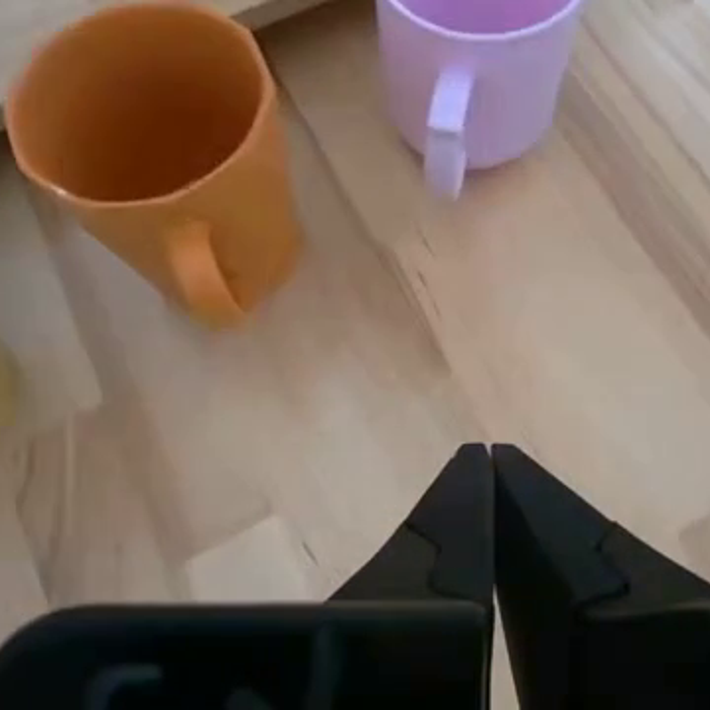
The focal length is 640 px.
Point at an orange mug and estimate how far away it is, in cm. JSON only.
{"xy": [141, 109], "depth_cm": 24.9}
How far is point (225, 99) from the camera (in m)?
0.250
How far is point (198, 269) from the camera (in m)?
0.211
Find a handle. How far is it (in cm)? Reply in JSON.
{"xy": [452, 89], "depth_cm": 24.0}
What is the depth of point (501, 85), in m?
0.256
